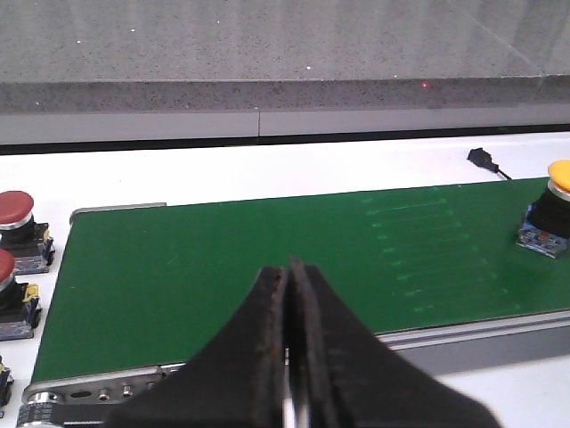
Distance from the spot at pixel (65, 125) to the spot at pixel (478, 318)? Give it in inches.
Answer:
19.3 in
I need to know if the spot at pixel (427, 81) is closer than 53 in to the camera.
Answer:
yes
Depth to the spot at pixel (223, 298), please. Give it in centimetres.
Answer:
31.7 cm
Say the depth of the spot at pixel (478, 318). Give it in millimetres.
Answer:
317 mm
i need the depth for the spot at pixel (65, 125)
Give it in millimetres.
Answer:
531 mm
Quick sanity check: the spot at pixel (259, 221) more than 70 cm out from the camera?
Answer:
no
